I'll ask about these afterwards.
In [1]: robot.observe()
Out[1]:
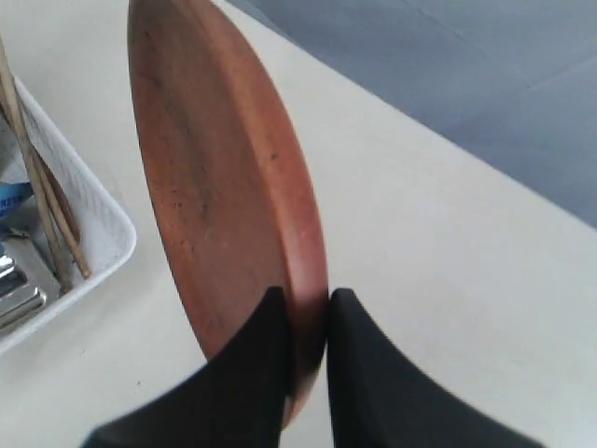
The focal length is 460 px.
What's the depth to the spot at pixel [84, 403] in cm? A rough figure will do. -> 32 cm
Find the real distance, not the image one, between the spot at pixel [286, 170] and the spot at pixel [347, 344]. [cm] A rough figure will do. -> 4 cm
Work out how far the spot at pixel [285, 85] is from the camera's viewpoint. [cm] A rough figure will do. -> 42 cm
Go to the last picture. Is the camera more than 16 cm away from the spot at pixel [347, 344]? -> No
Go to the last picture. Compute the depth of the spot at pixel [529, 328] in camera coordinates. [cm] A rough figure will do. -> 44 cm
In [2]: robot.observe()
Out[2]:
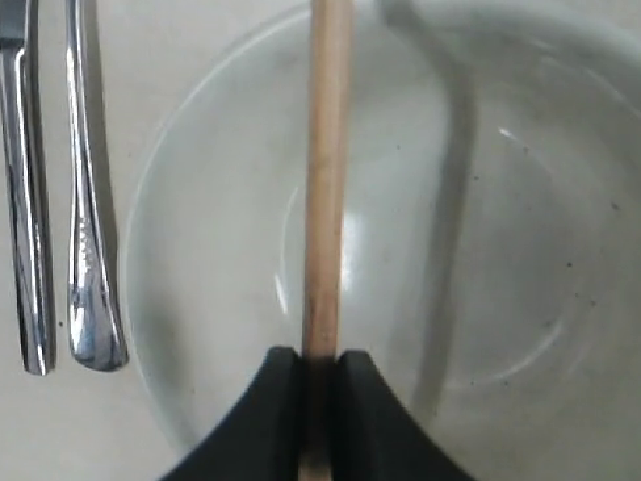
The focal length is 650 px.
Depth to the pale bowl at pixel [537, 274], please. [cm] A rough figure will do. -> 16 cm
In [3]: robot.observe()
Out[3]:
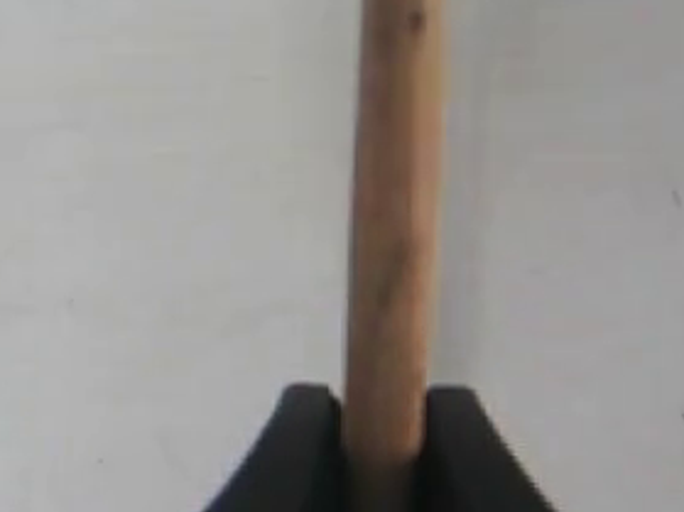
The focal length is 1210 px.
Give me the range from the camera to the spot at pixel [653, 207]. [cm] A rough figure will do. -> 18 cm
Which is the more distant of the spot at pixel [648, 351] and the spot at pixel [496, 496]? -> The spot at pixel [648, 351]
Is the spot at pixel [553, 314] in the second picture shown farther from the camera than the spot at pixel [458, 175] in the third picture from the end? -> No
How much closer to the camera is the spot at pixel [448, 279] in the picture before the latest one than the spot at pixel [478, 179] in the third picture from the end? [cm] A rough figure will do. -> 29 cm
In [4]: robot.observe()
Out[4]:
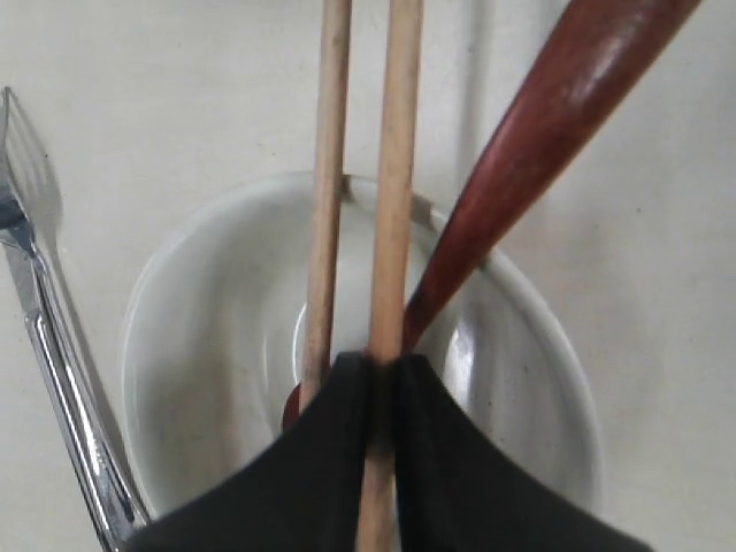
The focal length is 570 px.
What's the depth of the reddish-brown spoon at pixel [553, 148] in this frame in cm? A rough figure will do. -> 9 cm
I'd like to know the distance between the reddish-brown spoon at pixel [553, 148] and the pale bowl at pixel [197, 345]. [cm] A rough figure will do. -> 12 cm
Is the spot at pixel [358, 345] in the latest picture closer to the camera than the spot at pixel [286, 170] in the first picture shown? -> No
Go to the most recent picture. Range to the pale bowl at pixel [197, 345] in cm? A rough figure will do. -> 17 cm
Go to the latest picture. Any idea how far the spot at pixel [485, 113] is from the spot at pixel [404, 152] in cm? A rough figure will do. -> 7 cm
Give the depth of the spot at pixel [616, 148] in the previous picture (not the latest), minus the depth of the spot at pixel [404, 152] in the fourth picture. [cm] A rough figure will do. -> 8 cm
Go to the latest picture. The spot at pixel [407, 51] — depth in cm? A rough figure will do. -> 10 cm
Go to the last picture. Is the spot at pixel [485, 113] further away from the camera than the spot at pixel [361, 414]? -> Yes
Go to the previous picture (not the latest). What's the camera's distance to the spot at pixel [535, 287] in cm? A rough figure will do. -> 18 cm
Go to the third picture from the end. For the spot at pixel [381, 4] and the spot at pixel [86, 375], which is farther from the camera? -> The spot at pixel [86, 375]
